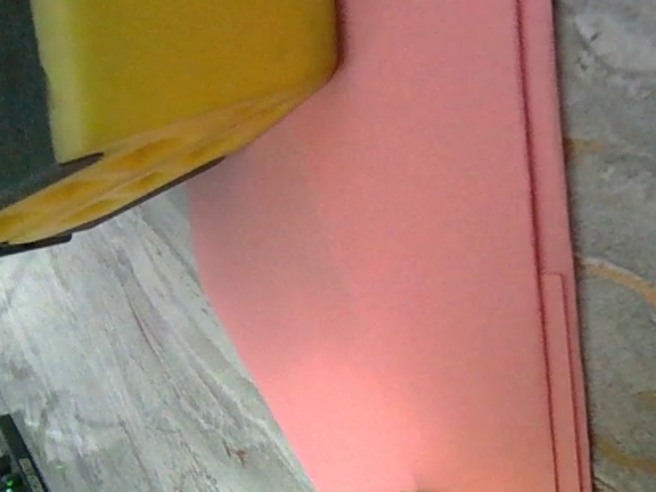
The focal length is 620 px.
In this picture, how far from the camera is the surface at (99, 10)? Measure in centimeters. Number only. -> 7.3
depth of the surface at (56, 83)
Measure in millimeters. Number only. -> 73
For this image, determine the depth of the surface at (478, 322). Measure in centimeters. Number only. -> 7.5
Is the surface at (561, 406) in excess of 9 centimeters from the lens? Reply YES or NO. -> NO
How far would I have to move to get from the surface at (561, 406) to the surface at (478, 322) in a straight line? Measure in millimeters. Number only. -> 14
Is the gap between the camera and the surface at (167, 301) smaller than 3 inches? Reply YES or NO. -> NO
